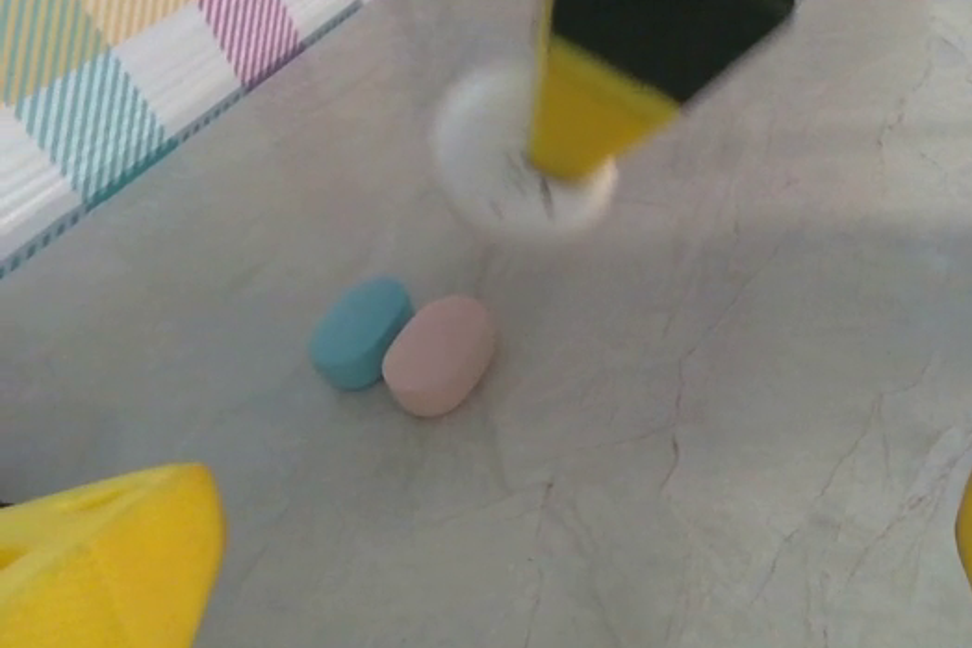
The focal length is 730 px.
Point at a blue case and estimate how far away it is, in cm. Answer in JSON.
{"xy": [360, 331], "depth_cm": 35.2}
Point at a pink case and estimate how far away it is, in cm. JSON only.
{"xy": [440, 355], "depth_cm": 33.0}
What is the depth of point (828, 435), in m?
0.294
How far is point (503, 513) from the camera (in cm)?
29.2
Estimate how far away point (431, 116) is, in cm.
55.4
